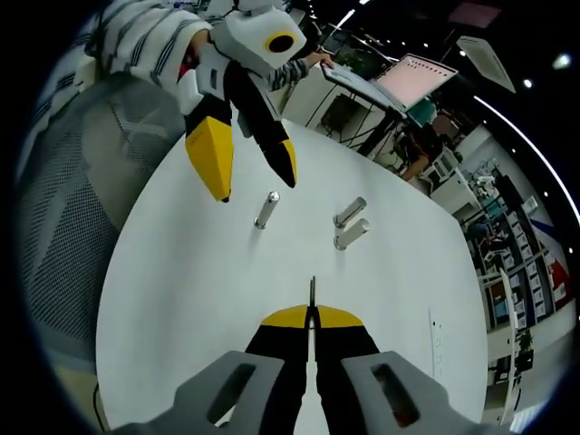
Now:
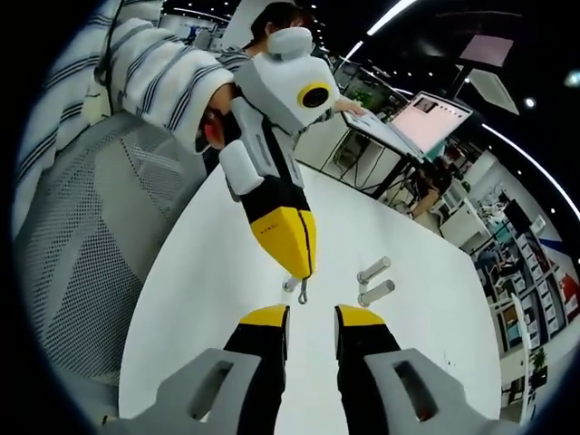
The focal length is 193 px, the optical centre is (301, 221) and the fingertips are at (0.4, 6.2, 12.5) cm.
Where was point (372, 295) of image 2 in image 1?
[347, 237]
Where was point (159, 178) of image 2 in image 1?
[146, 143]
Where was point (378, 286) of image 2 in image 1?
[353, 226]
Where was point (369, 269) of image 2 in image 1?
[345, 212]
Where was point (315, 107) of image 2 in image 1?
[282, 52]
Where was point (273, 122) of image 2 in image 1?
[244, 67]
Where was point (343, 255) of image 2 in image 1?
[318, 198]
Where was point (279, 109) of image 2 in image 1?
[247, 54]
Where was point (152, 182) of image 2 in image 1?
[140, 148]
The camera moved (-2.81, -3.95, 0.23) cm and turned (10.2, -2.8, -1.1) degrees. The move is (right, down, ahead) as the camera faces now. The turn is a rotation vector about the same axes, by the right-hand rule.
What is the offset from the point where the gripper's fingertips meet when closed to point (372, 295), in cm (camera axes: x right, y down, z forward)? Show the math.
In image 1: (347, 237)
Lens distortion: too large to triangulate
Estimated depth ≈ 27.1 cm
Right of the camera ≈ 10.9 cm
Down from the camera ≈ 11.5 cm
Offset = (right, down, depth) - fingertips = (10.9, 11.5, 27.1) - (0.4, 6.2, 12.5) = (10.5, 5.3, 14.6) cm
Would the fingertips close on that exact spot? no
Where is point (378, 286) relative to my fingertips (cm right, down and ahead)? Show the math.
In image 1: (353, 226)
Lens distortion: too large to triangulate
Estimated depth ≈ 26.6 cm
Right of the camera ≈ 11.6 cm
Down from the camera ≈ 9.9 cm
Offset = (right, down, depth) - fingertips = (11.6, 9.9, 26.6) - (0.4, 6.2, 12.5) = (11.2, 3.7, 14.1) cm
Would the fingertips close on that exact spot? no
